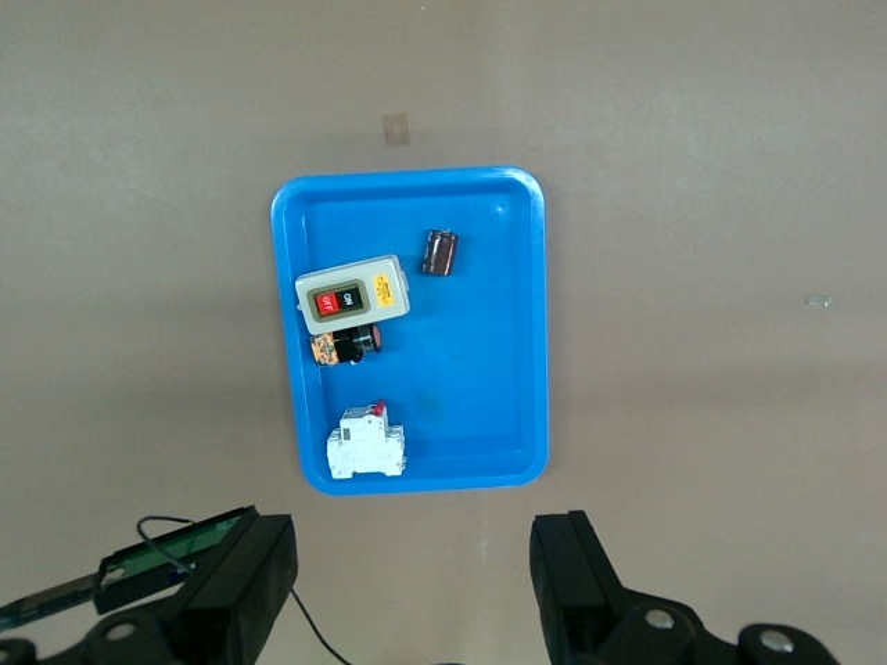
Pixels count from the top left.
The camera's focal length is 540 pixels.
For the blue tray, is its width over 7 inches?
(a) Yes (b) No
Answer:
(a) Yes
